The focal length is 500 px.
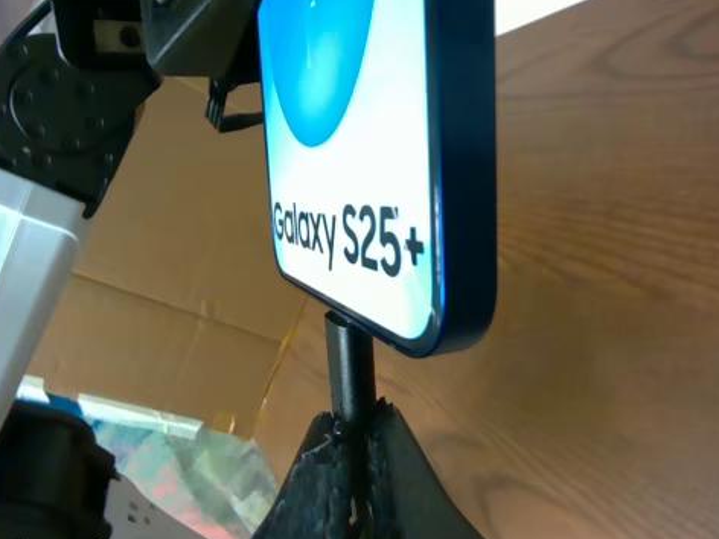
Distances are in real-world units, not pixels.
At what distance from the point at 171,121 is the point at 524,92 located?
1.975 ft

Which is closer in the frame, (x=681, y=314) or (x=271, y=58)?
(x=271, y=58)

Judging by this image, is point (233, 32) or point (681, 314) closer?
point (233, 32)

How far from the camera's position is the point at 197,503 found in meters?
1.018

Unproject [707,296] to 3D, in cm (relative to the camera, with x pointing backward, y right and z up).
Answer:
(-37.1, 25.7, -2.0)

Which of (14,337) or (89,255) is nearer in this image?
(14,337)

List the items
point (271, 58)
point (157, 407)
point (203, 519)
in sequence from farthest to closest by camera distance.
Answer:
point (203, 519)
point (157, 407)
point (271, 58)

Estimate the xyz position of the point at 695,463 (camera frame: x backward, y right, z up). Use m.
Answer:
(-0.338, 0.226, -0.131)

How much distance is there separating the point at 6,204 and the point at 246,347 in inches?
32.28

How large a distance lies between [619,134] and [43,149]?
49.4cm

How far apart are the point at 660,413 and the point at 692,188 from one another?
0.185 meters

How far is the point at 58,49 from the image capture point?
187 mm

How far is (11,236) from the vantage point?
218mm

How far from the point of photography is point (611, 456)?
15.22 inches

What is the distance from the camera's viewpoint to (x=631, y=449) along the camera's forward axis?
376 mm

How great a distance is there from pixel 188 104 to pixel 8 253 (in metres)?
0.741

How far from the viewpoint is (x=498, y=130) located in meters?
0.668

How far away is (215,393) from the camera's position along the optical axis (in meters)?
1.000

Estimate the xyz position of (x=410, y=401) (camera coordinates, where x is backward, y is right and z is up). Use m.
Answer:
(-0.616, 0.063, -0.163)

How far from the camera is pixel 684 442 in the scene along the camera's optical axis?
13.71 inches

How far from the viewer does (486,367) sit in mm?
531

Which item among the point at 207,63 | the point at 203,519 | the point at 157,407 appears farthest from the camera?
the point at 203,519

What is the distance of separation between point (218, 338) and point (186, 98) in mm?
462
